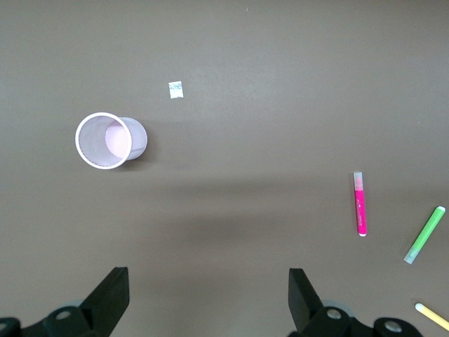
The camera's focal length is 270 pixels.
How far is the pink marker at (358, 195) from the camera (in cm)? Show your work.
Real size ≈ 13.3 cm
Edge pixels: (357, 172), (362, 236)
Apparent size = √((362 - 357)² + (236 - 172)²) = 64 px
Distance from the camera = focal length × real size / apparent size = 270 × 13.3 / 64 = 56.1 cm
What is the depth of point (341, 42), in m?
0.497
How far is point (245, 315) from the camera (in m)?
0.588
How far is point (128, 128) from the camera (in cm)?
44.7
